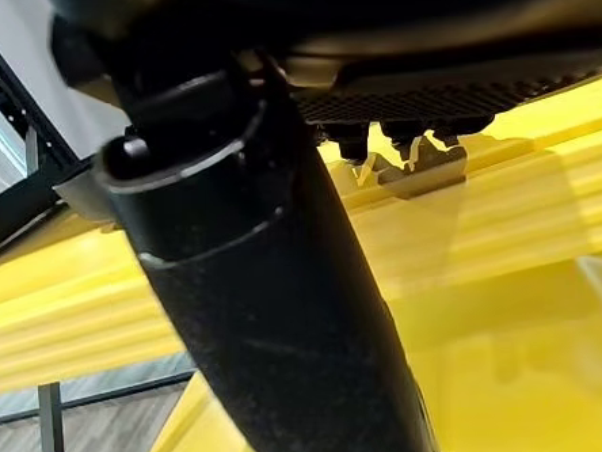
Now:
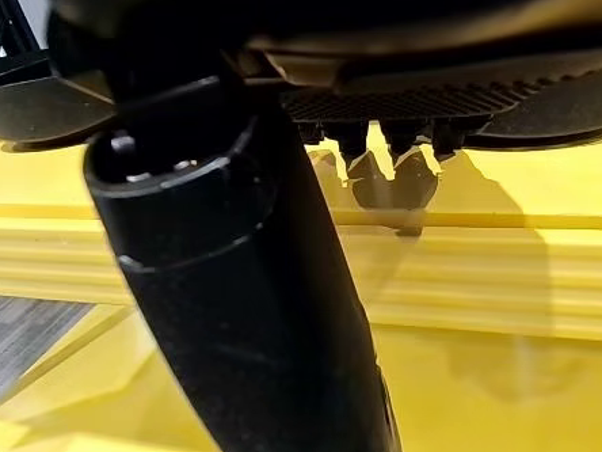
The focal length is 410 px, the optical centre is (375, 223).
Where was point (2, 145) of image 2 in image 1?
[101, 229]
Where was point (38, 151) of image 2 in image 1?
hidden
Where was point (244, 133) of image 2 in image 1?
on the gripper
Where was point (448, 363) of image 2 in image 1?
[565, 344]
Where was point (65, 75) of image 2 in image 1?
on the gripper
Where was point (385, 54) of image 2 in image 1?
on the gripper
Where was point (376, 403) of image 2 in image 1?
on the gripper
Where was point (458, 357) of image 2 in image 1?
[574, 335]
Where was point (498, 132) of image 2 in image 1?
out of view
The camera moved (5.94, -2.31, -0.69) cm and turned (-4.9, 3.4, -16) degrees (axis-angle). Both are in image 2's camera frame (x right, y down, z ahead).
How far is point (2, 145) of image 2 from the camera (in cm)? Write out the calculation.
In image 1: (101, 229)
Lens distortion: small
Without the rotation = (101, 229) rotated by (4.9, -3.4, 16) degrees = (76, 110)
Shift in x = 76 − 2 = 74 px
Pixels from centre = 76 − 375 = -299 px
Depth = (focal length × move right − pixels from centre × move ahead) ÷ shift = (410 × 5.94 − (-299) × (-0.69)) ÷ 74 = (2435.4 − 206.31) ÷ 74 = 2229.09 ÷ 74 = 30.1 cm
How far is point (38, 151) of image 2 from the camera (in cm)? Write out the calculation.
In image 1: hidden, so can't triangulate
Depth ≈ 27.9 cm
